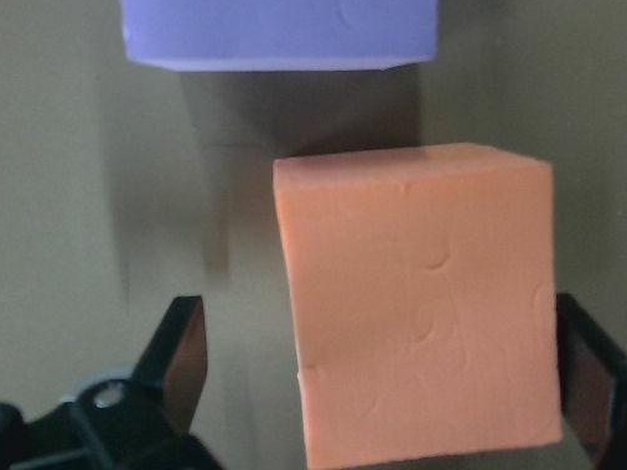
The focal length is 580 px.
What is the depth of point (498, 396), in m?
0.128
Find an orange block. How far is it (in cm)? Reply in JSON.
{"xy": [420, 249], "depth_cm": 12.4}
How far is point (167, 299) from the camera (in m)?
0.186
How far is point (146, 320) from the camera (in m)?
0.186
